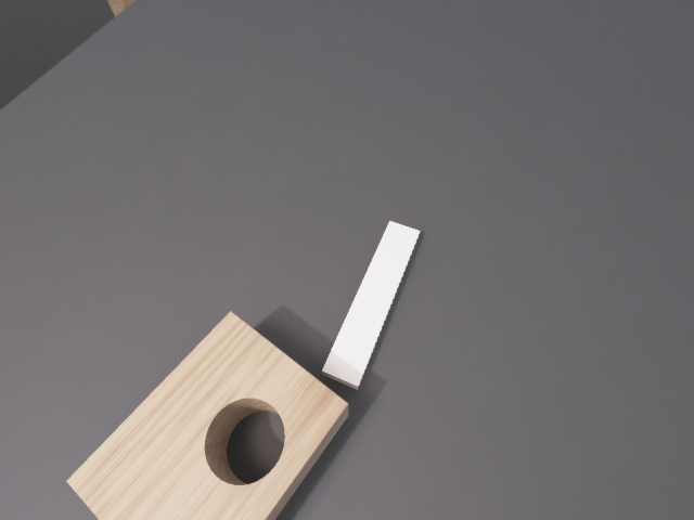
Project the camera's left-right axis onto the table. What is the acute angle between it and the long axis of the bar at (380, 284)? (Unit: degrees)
67
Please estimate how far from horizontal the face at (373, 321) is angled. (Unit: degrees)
0
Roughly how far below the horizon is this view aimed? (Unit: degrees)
60
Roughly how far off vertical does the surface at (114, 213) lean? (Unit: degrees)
90
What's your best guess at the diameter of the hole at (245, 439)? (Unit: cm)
4.2
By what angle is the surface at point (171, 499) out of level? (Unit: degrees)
0
